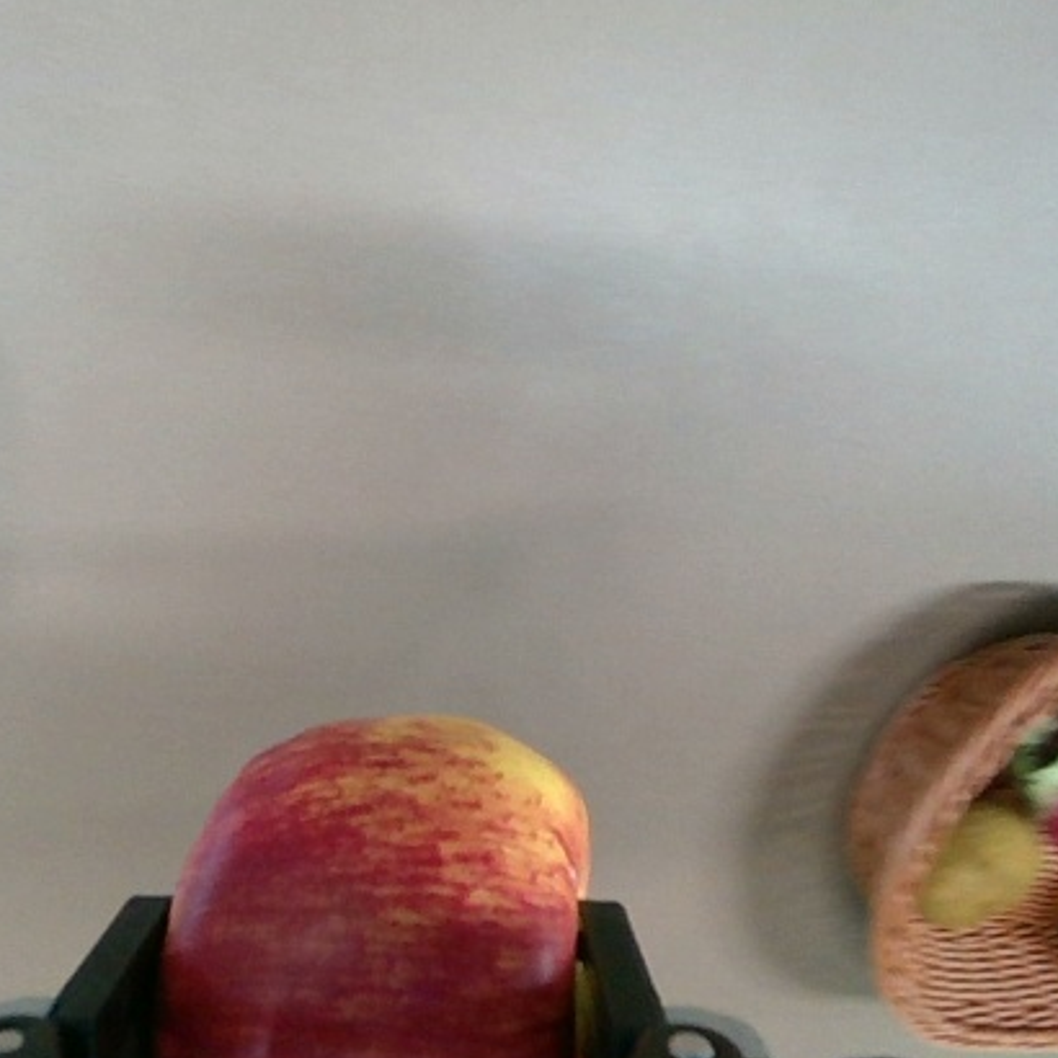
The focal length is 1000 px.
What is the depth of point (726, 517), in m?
0.413
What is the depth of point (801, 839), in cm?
49.7
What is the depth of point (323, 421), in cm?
34.6
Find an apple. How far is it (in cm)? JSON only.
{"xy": [362, 1030], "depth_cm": 11.8}
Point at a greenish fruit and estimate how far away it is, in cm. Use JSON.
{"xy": [987, 865], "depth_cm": 45.8}
